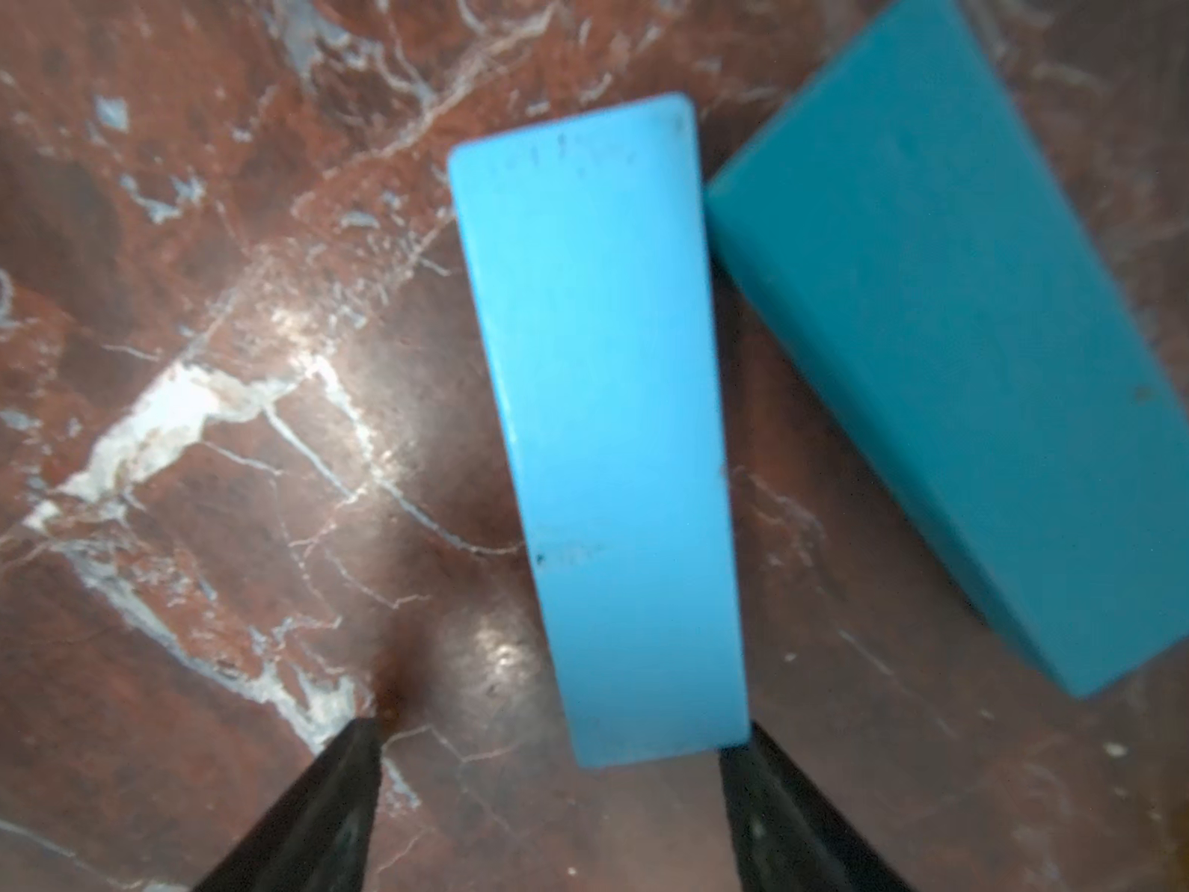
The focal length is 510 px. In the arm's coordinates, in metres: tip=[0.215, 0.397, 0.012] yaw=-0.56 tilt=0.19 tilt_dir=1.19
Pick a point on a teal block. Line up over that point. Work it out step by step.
Teal block: at (973, 374)
Spot straight below the gripper: (552, 724)
Offset right in the picture ≈ 0.052 m
Offset up in the picture ≈ 0.066 m
Picture right, in the arm's axes = (cos(yaw), sin(yaw)) = (cos(-0.56), sin(-0.56)) = (0.847, -0.531)
Picture up, in the arm's axes = (-sin(yaw), cos(yaw)) = (0.531, 0.847)
Move = offset right * picture right + offset up * picture up = 0.052 * (0.847, -0.531) + 0.066 * (0.531, 0.847) = (0.079, 0.028) m
Target = tip + move = (0.215, 0.397) + (0.079, 0.028) = (0.294, 0.425) m
Distance to move = sqrt(0.079^2 + 0.028^2) = 0.084 m
Lined up before moving (within 0.02 m)? 0.084 >= 0.02, so no
